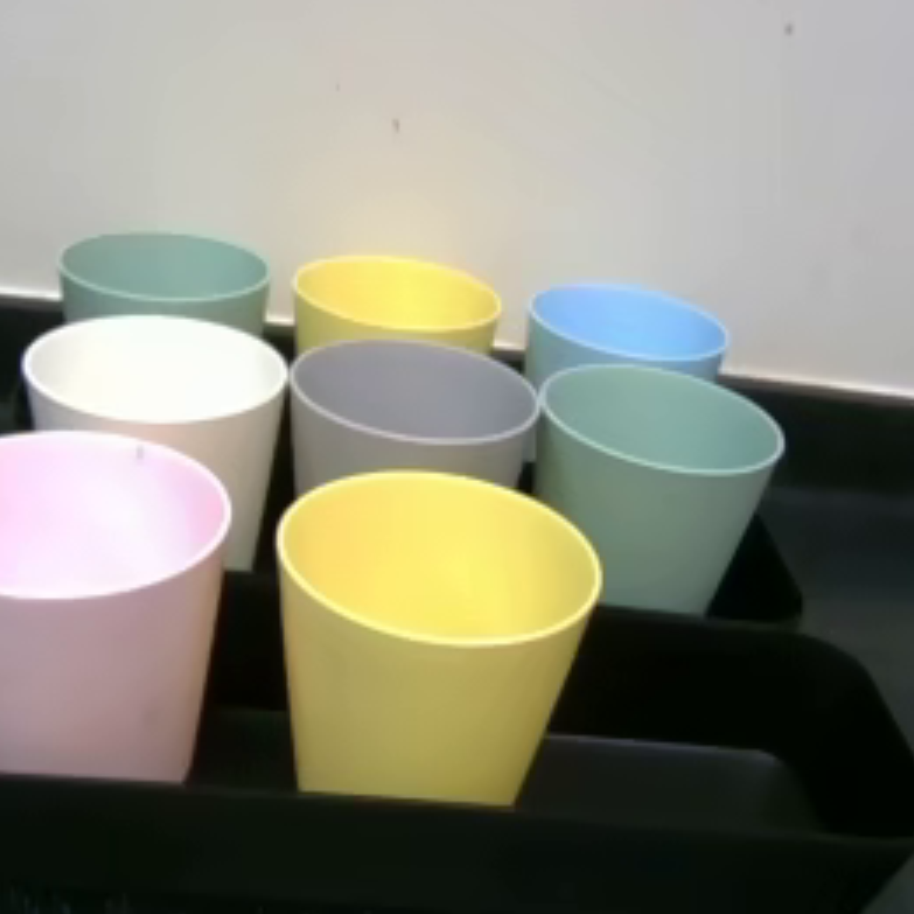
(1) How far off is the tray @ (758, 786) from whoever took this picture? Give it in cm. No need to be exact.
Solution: 35cm or so.
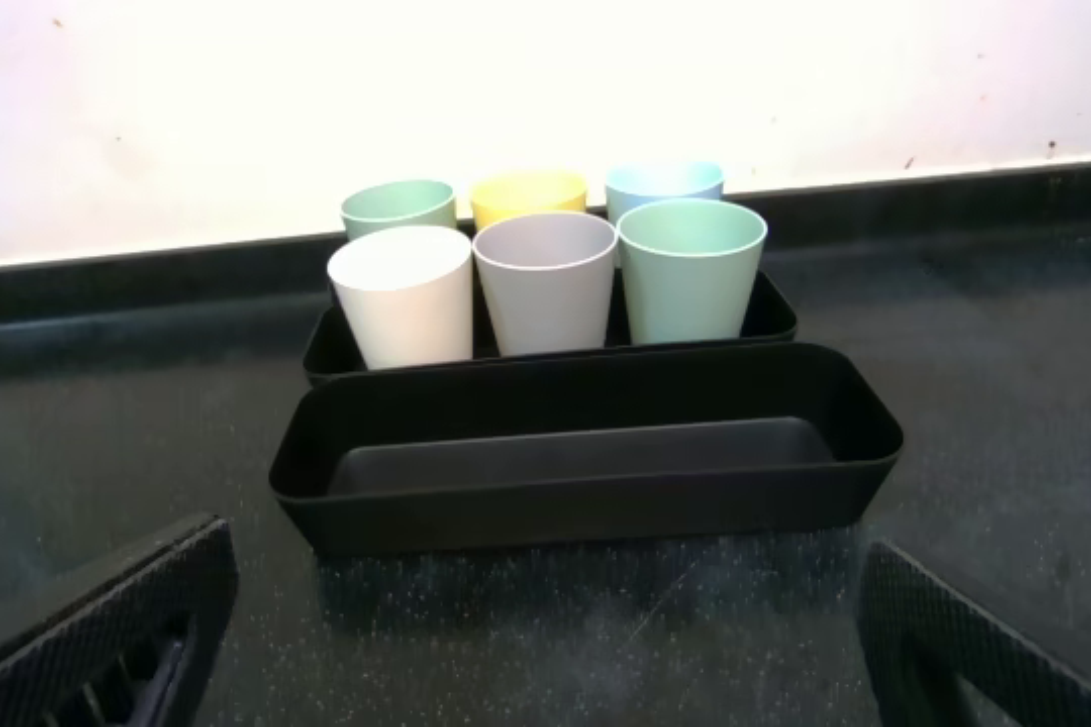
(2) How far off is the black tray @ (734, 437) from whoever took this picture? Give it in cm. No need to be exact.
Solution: 34cm or so.
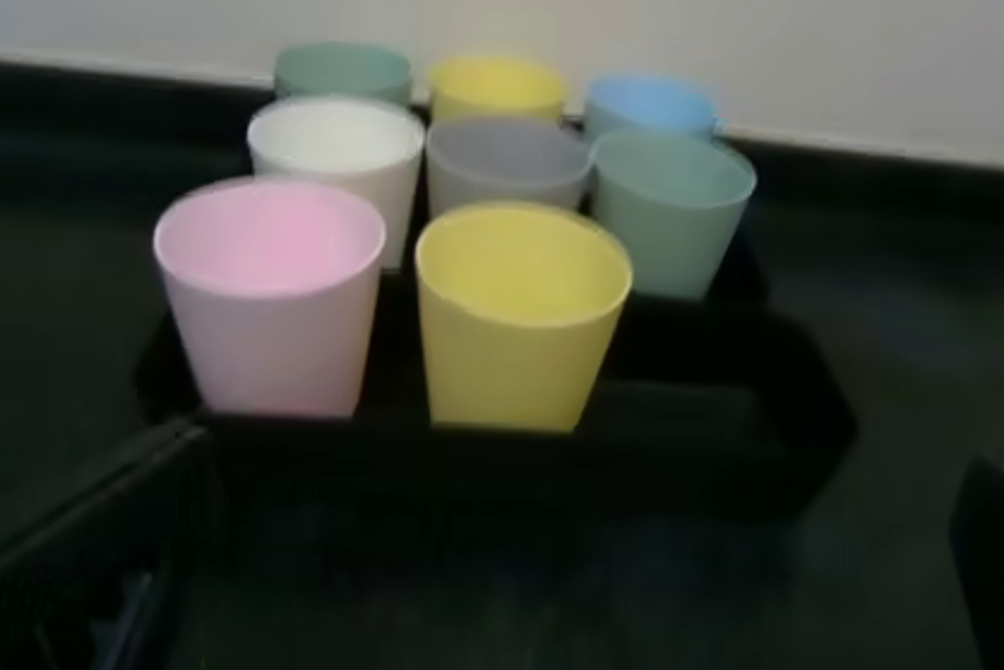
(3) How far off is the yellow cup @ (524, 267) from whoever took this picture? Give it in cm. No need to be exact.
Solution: 30cm or so.
